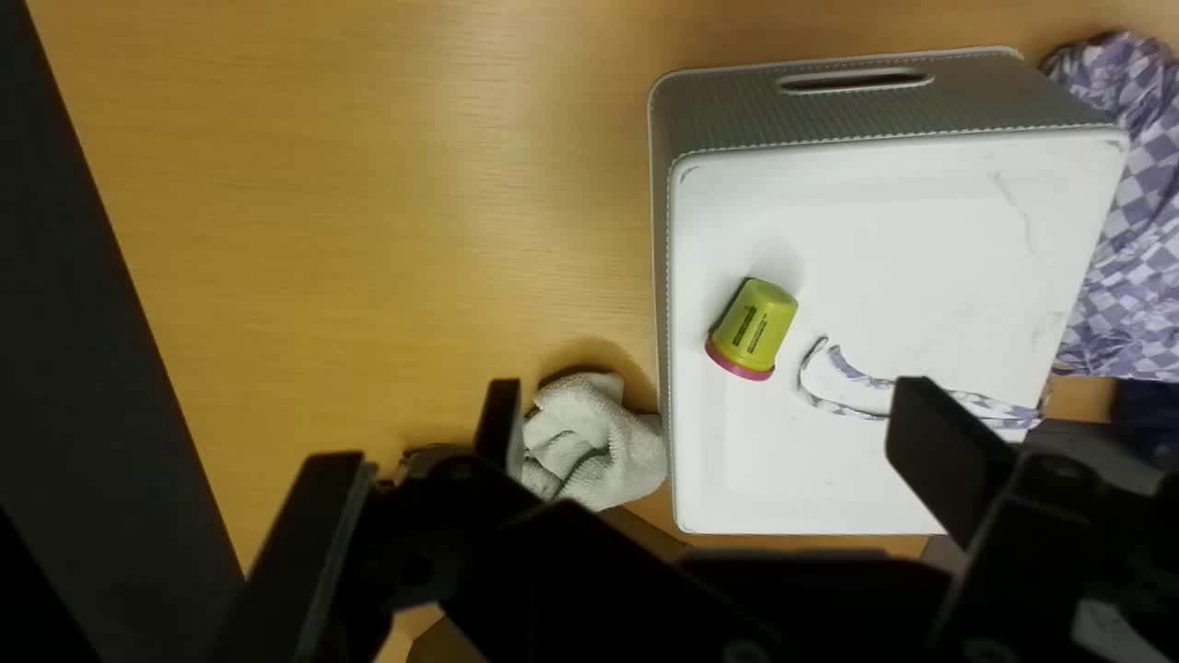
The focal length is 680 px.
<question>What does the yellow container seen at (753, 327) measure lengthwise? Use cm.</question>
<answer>6.6 cm</answer>
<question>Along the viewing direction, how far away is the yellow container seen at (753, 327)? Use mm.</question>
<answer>453 mm</answer>
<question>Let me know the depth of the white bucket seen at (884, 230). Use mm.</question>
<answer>438 mm</answer>
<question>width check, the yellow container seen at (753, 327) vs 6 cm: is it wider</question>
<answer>nope</answer>
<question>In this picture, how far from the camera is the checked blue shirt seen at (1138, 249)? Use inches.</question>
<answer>18.8 in</answer>
